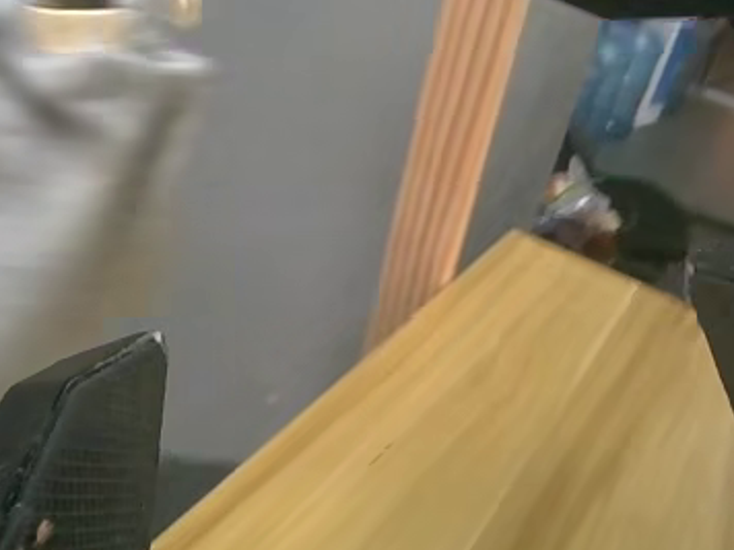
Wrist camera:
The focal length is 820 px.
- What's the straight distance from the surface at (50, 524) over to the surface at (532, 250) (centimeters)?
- I'd say 56.0 cm.
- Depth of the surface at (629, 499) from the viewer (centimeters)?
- 38.7 cm, roughly.
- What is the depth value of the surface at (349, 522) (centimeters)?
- It's about 33.8 cm away.
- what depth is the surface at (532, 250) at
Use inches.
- Roughly 23.9 in from the viewpoint.
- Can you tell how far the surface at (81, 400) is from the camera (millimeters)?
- 80 mm.
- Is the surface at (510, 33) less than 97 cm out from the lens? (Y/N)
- Y
